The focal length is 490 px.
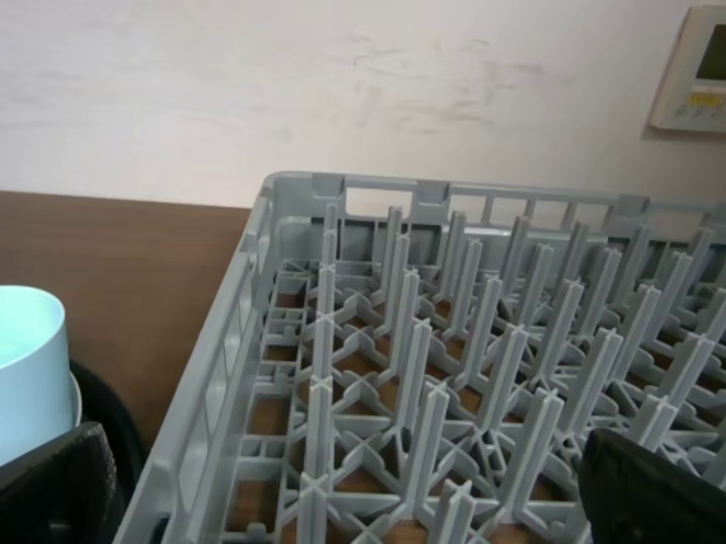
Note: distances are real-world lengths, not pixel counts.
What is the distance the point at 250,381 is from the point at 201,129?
37.7cm

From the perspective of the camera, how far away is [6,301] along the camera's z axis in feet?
0.844

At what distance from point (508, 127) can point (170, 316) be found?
427mm

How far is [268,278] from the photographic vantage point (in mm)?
396

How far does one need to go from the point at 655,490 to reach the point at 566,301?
0.884 feet

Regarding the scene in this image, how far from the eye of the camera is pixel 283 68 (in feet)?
1.775

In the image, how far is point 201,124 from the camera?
571 millimetres

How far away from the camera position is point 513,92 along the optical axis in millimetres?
558

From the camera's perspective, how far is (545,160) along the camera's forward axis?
59.9cm

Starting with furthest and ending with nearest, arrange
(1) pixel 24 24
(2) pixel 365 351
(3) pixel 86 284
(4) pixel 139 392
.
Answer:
(1) pixel 24 24
(3) pixel 86 284
(2) pixel 365 351
(4) pixel 139 392

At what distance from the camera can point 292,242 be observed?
469 millimetres

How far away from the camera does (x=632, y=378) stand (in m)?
0.380

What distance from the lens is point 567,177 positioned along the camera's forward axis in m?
0.609

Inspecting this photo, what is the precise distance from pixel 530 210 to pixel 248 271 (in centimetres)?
28.4

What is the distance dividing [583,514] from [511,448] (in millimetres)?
54

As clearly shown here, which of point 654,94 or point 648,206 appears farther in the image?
point 654,94

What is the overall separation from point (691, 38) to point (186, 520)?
0.636 m

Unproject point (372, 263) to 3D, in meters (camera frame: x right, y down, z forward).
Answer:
(0.009, -0.008, 0.477)

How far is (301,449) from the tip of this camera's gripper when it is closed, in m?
0.205

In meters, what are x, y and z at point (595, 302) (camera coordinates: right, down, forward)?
(0.188, 0.025, 0.405)

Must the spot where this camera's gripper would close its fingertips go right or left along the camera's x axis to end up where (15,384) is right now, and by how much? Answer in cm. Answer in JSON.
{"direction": "left", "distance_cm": 15.5}

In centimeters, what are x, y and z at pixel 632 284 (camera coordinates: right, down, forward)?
(24.5, 1.2, 45.5)

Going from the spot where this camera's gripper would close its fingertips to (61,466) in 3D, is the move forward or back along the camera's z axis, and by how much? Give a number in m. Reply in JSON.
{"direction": "back", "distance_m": 0.018}

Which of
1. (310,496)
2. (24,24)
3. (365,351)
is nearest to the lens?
(310,496)

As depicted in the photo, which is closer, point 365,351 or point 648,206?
point 365,351

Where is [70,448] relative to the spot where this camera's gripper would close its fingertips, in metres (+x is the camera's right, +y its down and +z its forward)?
(-0.045, -0.005, -0.015)

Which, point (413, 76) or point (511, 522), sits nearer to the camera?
point (511, 522)
